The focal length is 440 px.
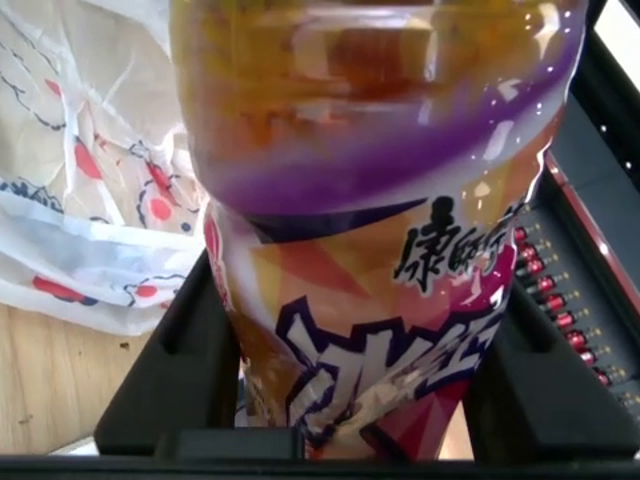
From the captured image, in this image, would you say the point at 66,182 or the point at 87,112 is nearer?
the point at 66,182

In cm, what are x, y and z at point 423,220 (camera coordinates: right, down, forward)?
(1.4, -0.3, 6.1)

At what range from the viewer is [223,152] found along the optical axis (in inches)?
2.40

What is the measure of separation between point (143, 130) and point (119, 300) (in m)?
0.180

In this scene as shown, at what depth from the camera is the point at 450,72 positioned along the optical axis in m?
0.052

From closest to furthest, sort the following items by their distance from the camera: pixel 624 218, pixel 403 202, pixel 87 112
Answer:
pixel 403 202, pixel 87 112, pixel 624 218

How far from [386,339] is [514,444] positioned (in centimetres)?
2.7

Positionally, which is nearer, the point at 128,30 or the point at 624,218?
the point at 128,30

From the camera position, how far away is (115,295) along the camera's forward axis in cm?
20.5

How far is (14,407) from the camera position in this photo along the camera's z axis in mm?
158

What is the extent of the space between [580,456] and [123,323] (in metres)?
0.195

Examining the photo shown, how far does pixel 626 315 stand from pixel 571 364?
2.294m

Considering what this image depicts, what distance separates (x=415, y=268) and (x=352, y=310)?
0.012 metres

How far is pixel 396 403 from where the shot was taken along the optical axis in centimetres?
8.1

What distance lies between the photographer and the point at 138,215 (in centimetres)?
27.9

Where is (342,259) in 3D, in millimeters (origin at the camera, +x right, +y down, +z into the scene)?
(3, 3, 64)

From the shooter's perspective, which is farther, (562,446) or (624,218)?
(624,218)

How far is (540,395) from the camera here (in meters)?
0.071

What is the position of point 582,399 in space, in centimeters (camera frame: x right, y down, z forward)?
(4.2, 2.6, 7.1)

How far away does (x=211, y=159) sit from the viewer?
2.50 inches

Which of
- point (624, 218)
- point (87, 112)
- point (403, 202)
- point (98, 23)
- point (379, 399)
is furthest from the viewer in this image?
point (624, 218)

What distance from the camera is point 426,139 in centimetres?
5.5
